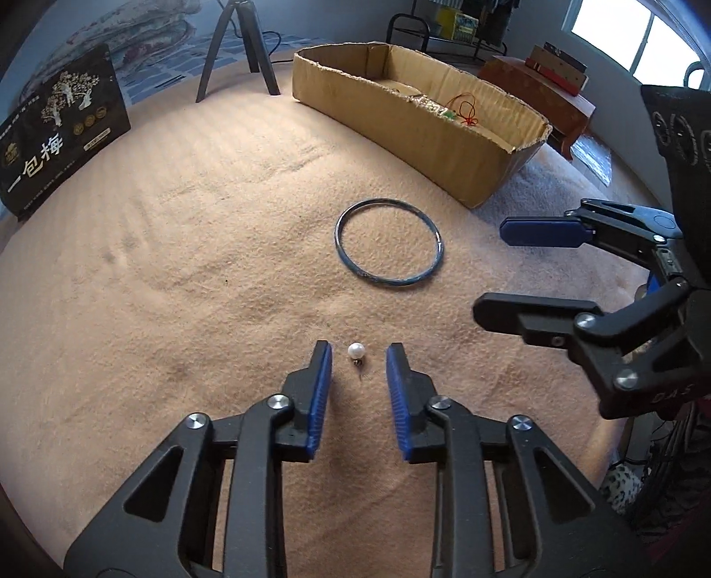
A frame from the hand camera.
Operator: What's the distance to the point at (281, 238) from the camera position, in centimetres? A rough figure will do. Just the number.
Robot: 16
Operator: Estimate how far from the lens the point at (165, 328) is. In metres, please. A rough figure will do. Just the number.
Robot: 0.13
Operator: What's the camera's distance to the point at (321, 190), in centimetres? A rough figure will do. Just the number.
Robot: 19
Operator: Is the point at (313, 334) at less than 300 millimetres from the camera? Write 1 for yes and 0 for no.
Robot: 1
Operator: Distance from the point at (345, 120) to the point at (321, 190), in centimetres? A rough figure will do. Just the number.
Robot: 10
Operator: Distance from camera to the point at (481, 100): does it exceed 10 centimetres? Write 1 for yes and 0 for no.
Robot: 1
